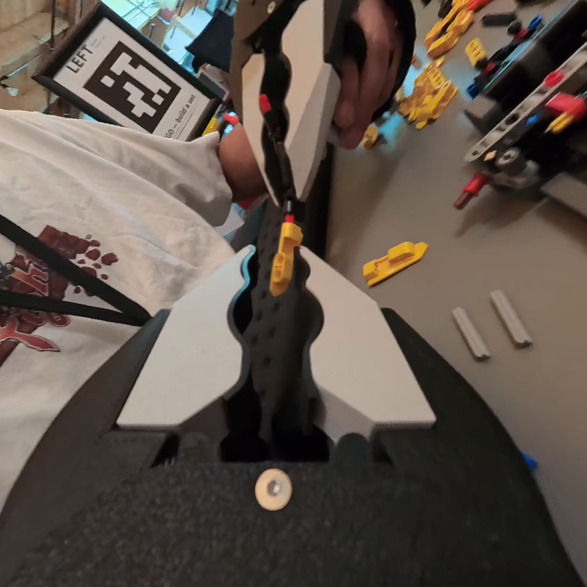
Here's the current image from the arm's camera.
Which of these two is further from the camera: the spot at pixel (383,70), the spot at pixel (575,162)?
Answer: The spot at pixel (383,70).
For this image, determine the depth of the spot at pixel (239,150).
Answer: ~418 mm.
Now determine: the spot at pixel (119,172) or the spot at pixel (511,200), which is farther from the camera?
Answer: The spot at pixel (119,172).
Which one's nearer, the spot at pixel (162,208) or the spot at pixel (307,159)?
Answer: The spot at pixel (307,159).
What's the distance between the spot at pixel (511,200) and the spot at pixel (383,70)?
Answer: ~105 mm.
I'm wondering how far the spot at pixel (307,159) is from the spot at pixel (119,172).
Answer: ~287 mm.
If I drew a straight line from the spot at pixel (239,150) to the spot at pixel (575,162), how long would it be?
Answer: ~385 mm.
